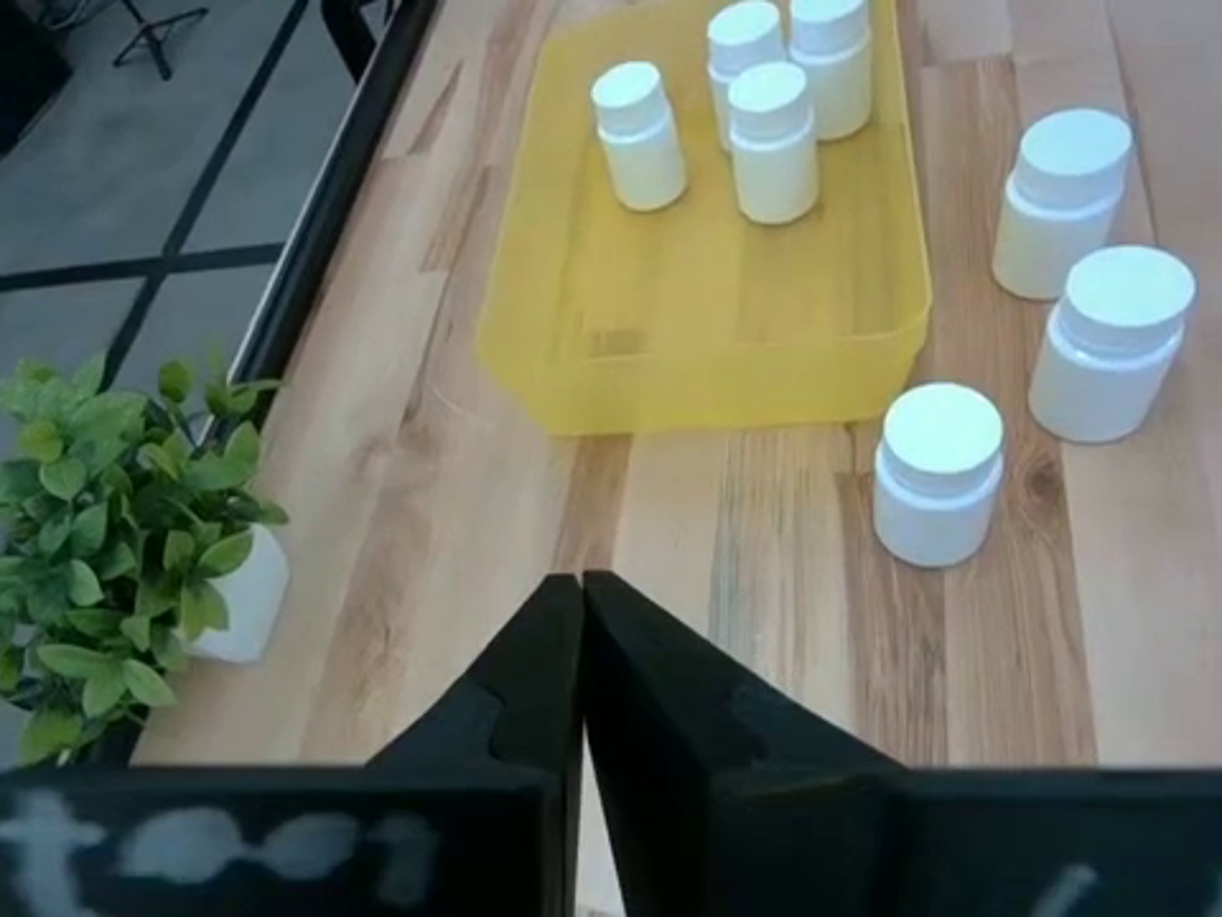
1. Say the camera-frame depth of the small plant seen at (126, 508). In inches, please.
12.7 in
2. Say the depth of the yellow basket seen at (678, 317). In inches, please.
16.7 in
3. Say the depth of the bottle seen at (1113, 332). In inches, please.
10.7 in
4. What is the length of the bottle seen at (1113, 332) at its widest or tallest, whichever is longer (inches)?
3.0 in
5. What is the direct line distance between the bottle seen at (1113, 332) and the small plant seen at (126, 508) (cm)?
36.0 cm
